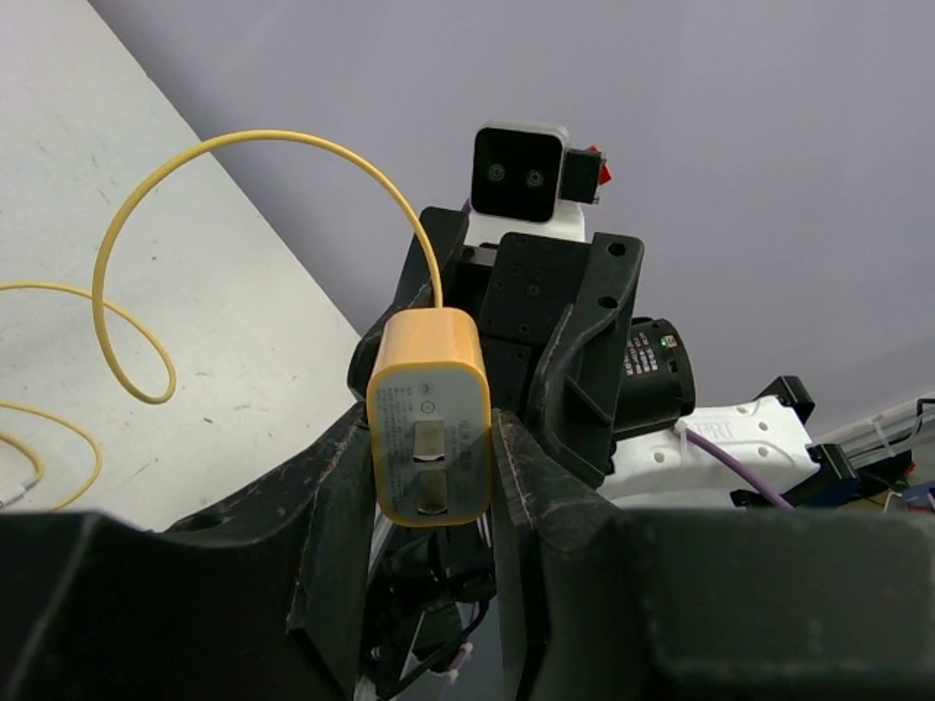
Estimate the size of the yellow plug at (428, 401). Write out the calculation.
True span ≈ 5.5 cm
Edge pixels: (428, 308), (428, 526)
Apparent span = 526 - 308 = 218 px
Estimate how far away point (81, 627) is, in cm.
3.8
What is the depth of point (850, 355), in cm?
66.7
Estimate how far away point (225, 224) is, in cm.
63.7
